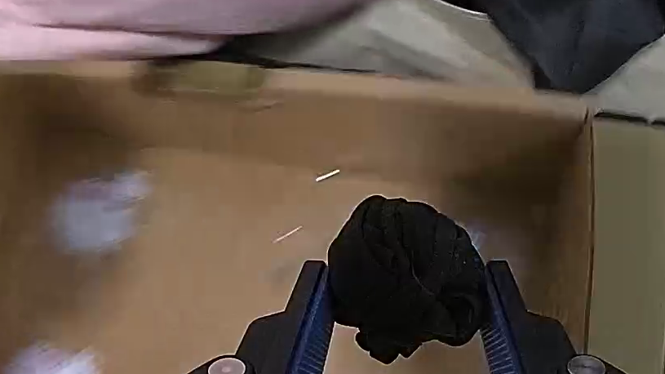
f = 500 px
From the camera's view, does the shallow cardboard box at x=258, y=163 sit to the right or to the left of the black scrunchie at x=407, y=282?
left
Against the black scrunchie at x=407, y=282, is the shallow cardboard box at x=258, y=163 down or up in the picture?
up
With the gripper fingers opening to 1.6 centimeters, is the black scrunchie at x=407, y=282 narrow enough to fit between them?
No
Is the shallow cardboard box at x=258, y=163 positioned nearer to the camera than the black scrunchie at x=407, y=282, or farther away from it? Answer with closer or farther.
farther
